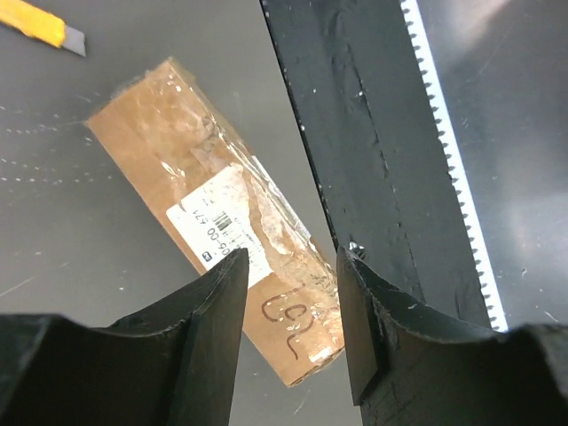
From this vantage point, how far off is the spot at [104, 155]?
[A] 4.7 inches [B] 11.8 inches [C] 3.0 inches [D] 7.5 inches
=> [B]
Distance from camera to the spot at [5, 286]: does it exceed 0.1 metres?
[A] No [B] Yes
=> [B]
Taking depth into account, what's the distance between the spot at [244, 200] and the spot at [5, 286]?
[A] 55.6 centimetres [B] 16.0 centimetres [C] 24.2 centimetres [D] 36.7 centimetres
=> [C]
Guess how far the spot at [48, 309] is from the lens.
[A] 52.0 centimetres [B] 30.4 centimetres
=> [B]
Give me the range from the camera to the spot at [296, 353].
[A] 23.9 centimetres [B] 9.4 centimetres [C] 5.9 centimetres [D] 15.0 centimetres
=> [A]
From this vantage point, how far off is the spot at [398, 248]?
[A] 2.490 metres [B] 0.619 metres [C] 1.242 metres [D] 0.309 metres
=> [D]
